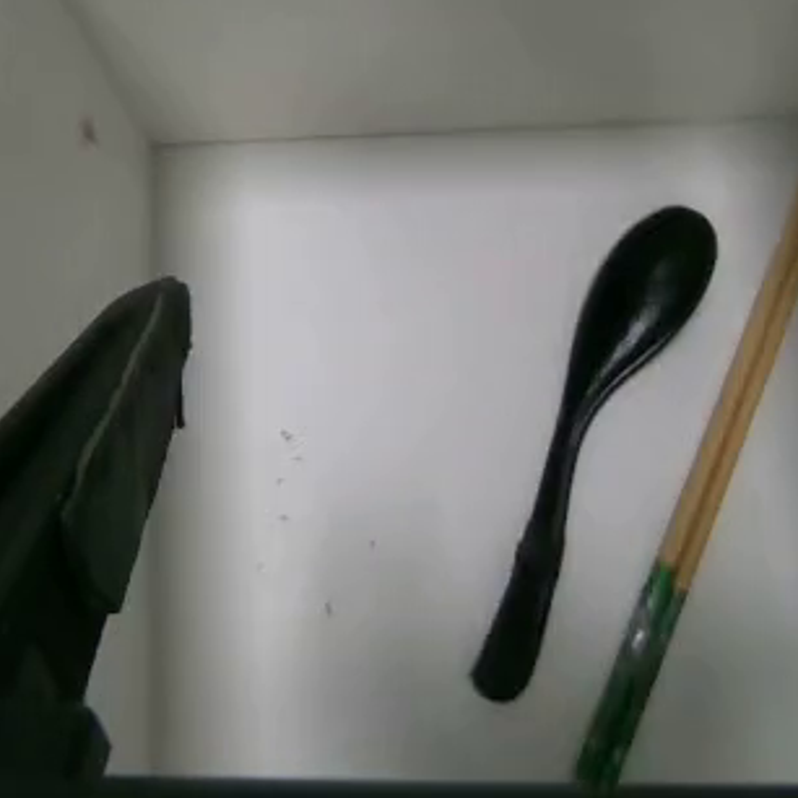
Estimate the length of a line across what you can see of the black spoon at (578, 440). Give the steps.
Physical span ~ 17.1 cm
Opposite edges: (473, 674), (684, 207)
Span in pixels = sqrt((684 - 473)**2 + (674 - 207)**2) = 512 px
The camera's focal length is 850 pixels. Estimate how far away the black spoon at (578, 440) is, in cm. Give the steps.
Distance = focal length * physical span / span in pixels = 850 * 17.1 / 512 = 28.4 cm
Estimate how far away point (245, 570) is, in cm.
28.2
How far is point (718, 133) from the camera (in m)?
0.312
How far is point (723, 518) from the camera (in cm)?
28.6
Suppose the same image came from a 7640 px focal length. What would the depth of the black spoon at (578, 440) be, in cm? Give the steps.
Distance = focal length * physical span / span in pixels = 7640 * 17.1 / 512 = 255.2 cm
